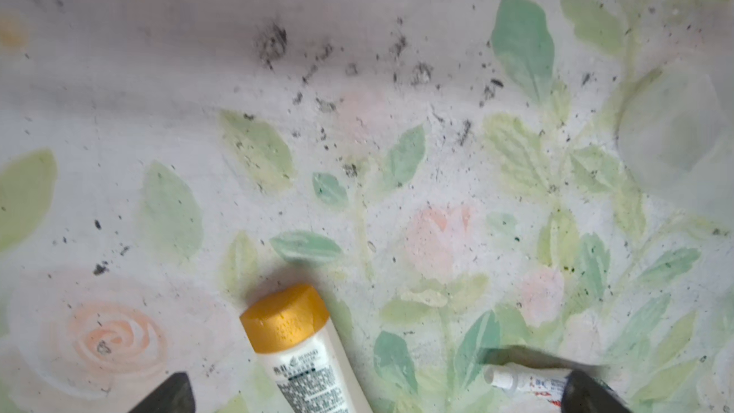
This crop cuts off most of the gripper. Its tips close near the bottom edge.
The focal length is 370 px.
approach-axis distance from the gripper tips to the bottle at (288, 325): 6.9 centimeters
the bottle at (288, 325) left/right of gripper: Left
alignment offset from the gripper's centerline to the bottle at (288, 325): 4.5 centimeters to the left, 4.9 centimeters down
